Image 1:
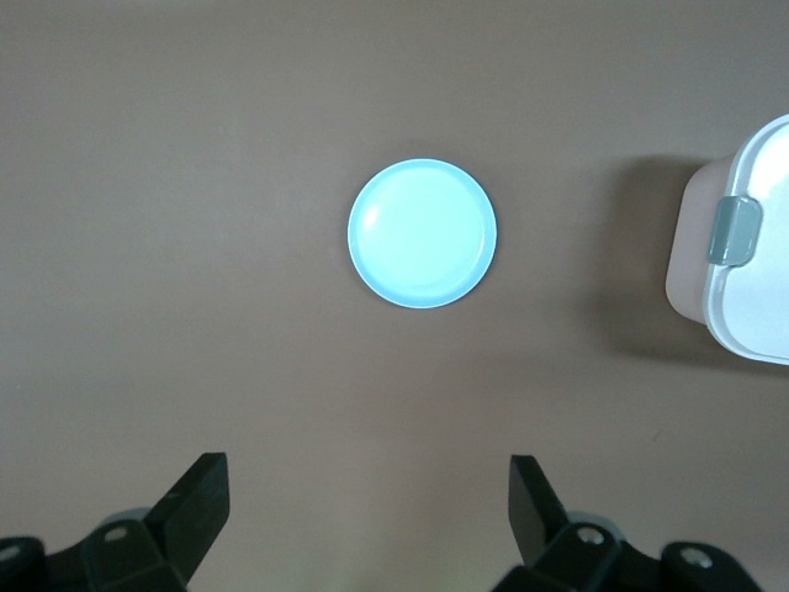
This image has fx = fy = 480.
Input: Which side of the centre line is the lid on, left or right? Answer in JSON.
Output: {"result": "right"}
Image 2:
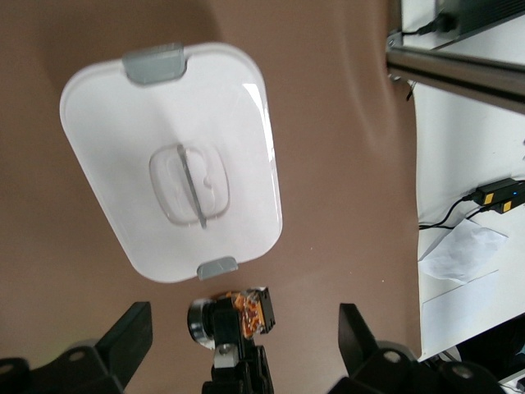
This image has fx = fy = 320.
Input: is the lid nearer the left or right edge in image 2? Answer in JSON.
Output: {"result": "left"}
